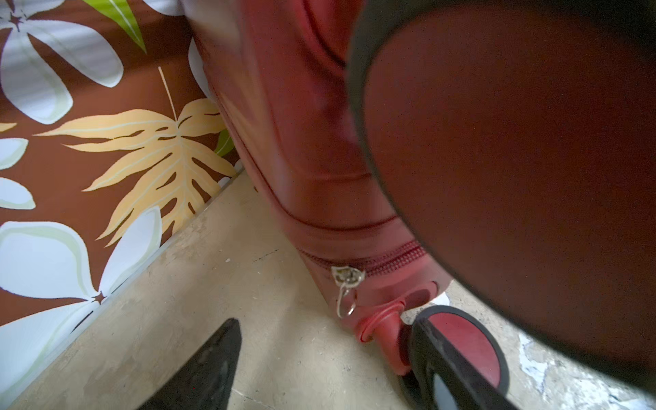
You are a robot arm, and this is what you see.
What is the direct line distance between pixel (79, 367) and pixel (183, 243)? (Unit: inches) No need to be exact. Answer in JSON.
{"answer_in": 5}
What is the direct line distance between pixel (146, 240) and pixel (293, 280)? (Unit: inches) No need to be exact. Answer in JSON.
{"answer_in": 9}
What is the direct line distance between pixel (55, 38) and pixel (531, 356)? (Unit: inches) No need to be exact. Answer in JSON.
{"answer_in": 19}
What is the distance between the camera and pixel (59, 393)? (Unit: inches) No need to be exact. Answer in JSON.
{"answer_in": 8}
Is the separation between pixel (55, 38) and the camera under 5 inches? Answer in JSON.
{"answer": false}
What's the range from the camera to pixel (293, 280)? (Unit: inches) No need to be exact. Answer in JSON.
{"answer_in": 10}
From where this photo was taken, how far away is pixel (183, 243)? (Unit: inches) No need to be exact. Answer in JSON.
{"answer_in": 12}
